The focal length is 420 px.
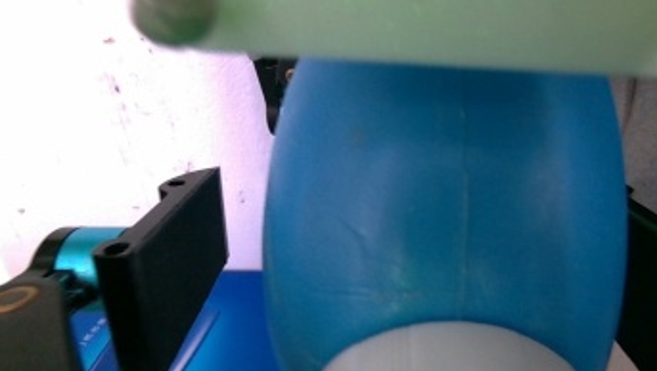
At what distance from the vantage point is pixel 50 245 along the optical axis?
86mm

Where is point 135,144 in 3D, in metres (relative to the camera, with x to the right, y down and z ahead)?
(-0.140, -0.030, 0.309)

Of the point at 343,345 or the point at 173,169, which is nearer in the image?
the point at 343,345

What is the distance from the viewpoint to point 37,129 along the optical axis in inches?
12.37

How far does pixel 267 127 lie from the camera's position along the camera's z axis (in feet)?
0.948

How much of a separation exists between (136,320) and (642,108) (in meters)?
0.383

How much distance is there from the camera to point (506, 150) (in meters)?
0.056

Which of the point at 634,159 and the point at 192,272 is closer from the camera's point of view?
the point at 192,272

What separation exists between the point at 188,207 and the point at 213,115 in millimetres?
211

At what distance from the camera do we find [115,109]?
0.299 m

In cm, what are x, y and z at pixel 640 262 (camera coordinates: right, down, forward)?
(5.9, 1.5, 7.5)

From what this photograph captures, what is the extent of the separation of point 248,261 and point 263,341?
0.267 ft

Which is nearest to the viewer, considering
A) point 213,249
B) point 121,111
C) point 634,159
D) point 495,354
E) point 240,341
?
point 495,354

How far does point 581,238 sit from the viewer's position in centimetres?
5.8

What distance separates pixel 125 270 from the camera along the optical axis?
2.89 inches

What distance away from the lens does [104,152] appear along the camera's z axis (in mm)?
315

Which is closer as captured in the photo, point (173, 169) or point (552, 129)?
point (552, 129)

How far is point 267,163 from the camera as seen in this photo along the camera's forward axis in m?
0.301

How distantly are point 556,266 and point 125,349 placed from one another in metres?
0.074

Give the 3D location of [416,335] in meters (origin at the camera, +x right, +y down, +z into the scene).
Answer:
(0.012, 0.020, 0.055)

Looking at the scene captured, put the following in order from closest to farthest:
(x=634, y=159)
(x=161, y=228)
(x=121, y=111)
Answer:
(x=161, y=228) → (x=121, y=111) → (x=634, y=159)

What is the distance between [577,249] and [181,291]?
0.248 feet

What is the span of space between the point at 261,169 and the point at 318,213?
0.248 meters
